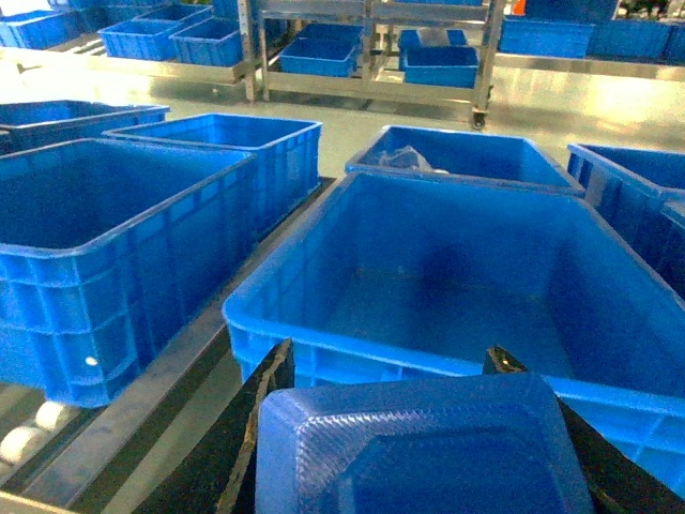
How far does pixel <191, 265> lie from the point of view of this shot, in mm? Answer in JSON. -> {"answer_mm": 513}
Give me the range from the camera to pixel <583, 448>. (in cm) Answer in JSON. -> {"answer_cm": 7}
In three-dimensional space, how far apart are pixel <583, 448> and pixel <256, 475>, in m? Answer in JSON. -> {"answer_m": 0.05}
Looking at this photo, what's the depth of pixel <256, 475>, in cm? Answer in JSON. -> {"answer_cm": 6}
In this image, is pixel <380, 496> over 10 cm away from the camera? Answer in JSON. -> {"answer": false}
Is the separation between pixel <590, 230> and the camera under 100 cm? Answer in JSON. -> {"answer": true}
